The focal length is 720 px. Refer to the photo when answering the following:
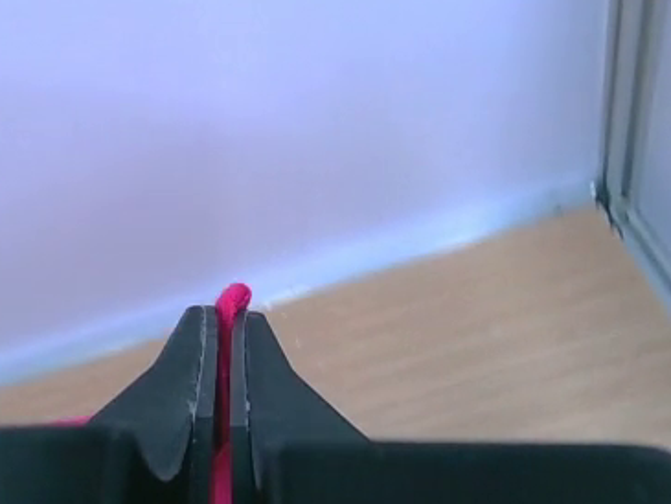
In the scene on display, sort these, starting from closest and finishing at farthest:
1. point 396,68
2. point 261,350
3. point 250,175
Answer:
point 261,350 < point 396,68 < point 250,175

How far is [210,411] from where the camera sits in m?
0.089

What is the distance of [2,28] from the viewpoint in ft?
1.610

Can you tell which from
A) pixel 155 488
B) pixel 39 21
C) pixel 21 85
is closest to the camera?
pixel 155 488

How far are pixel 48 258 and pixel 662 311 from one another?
55.2 cm

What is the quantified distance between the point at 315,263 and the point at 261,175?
14.1 cm

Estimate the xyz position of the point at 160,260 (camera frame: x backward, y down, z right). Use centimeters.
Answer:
(-70.5, 0.8, -17.5)

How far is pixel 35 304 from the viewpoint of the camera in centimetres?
71.0

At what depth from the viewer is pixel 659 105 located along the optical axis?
623 mm

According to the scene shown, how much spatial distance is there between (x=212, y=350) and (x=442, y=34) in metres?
0.521

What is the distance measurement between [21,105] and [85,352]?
310 millimetres

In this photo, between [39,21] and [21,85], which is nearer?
[39,21]

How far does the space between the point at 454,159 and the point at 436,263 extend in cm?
10.4

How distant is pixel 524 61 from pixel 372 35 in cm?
14.1

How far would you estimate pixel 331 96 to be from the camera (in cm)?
60.7

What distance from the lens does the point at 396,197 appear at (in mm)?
716

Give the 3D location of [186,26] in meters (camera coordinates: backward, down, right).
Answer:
(-0.526, -0.169, -0.112)

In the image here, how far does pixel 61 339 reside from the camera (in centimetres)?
76.0

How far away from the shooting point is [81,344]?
76.0 centimetres

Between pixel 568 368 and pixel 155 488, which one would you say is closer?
pixel 155 488

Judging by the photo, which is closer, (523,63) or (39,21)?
(39,21)

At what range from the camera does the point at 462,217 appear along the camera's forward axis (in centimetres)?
75.3

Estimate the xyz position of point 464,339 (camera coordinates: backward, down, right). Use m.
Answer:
(-0.666, 0.078, 0.113)
